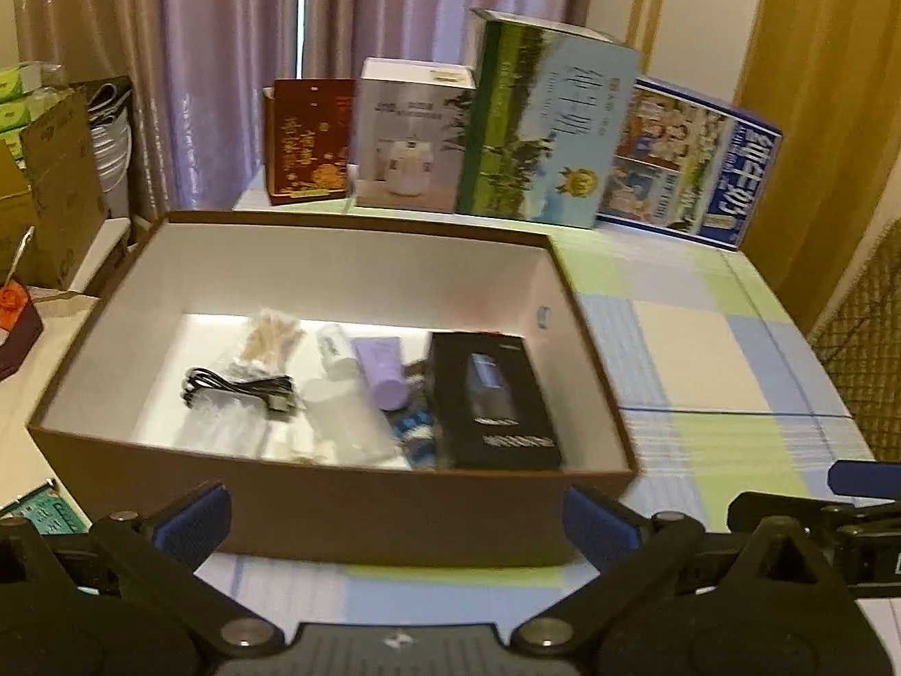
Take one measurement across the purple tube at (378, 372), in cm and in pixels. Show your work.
Physical span ≈ 3.3 cm
Endpoints: (363, 376), (404, 367)
Apparent span = sqrt((404 - 363)^2 + (376 - 367)^2) = 42 px
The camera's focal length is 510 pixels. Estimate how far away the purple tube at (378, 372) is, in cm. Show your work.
Distance = focal length * physical span / apparent span = 510 * 3.3 / 42 = 40.1 cm
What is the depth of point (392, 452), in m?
0.381
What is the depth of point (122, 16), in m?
1.100
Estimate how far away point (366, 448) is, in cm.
37.7
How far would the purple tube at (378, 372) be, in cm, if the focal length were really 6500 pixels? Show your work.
Distance = focal length * physical span / apparent span = 6500 * 3.3 / 42 = 510.7 cm
